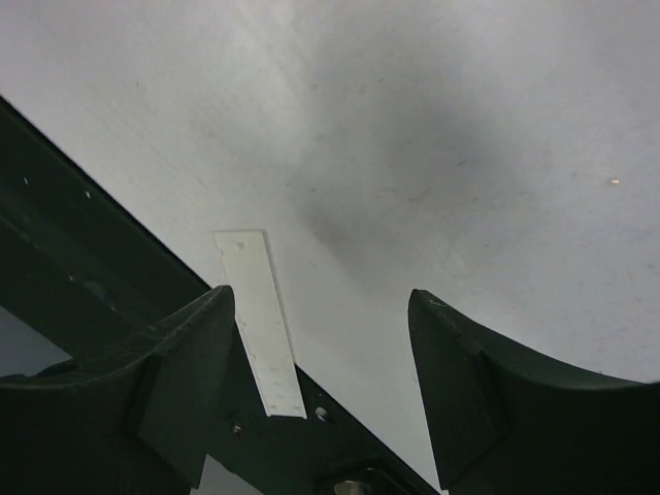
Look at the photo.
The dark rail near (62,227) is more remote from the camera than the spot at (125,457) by 6.1 inches.
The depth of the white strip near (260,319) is 9.4 inches.
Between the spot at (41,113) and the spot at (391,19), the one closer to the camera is the spot at (391,19).
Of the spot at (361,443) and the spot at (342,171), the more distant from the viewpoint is the spot at (361,443).
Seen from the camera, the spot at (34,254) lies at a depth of 9.4 inches.
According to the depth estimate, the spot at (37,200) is 8.5 inches from the camera.
